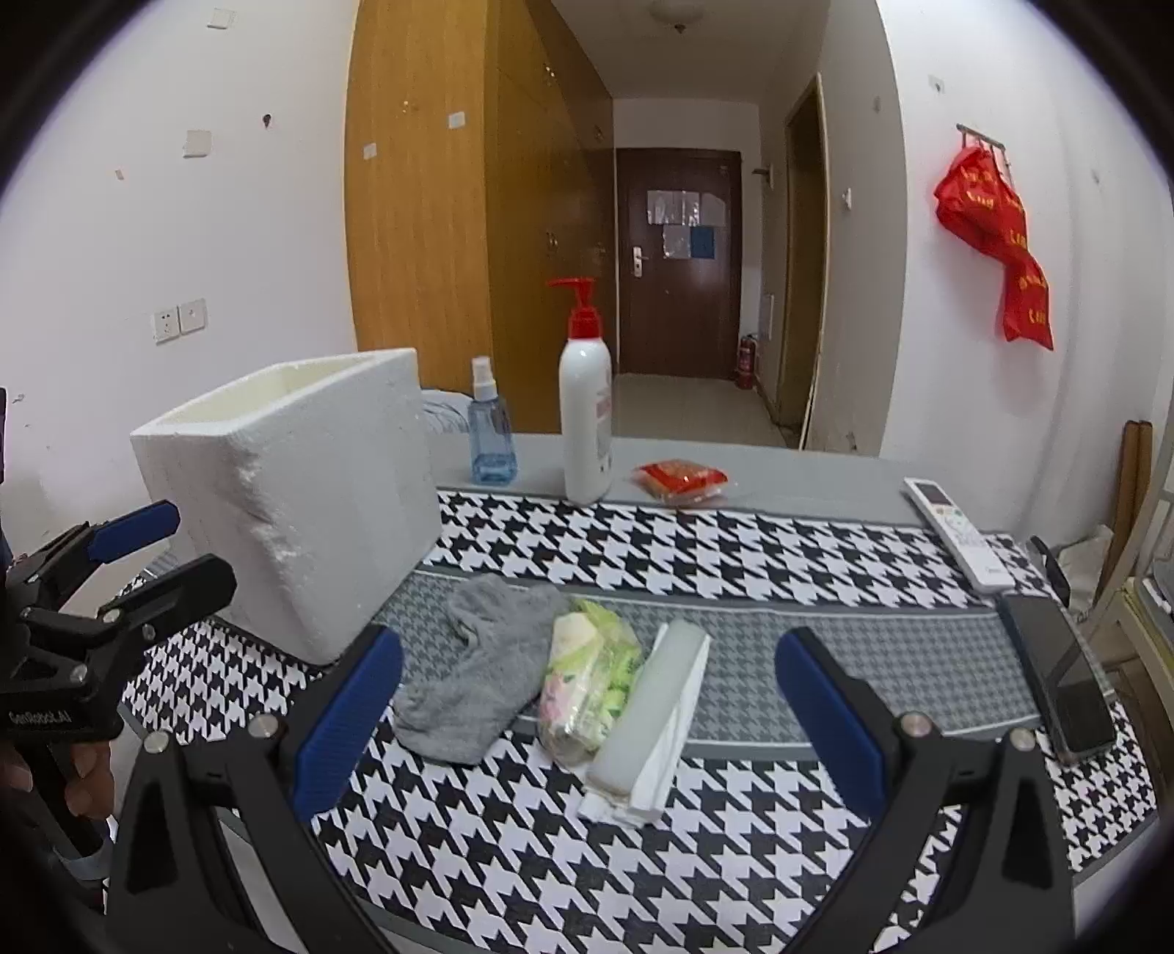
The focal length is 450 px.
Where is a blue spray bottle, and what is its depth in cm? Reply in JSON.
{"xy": [491, 439], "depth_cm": 43.6}
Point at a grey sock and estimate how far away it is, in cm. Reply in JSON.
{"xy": [450, 720], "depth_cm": 19.8}
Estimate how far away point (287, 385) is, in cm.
32.8
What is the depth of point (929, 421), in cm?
107.6
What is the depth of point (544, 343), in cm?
191.7
